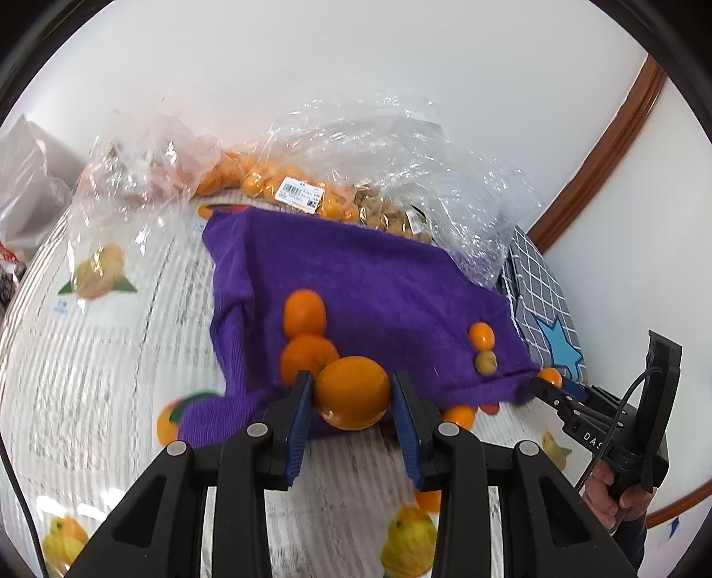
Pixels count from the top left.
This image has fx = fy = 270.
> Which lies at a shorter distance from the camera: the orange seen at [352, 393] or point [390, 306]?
the orange seen at [352, 393]
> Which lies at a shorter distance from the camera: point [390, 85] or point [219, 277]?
point [219, 277]
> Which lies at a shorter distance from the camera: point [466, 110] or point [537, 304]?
point [466, 110]
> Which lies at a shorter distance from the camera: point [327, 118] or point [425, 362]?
point [425, 362]
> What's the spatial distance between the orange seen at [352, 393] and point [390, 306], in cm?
about 19.6 centimetres
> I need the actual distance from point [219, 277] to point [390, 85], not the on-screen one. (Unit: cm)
about 37.1 centimetres
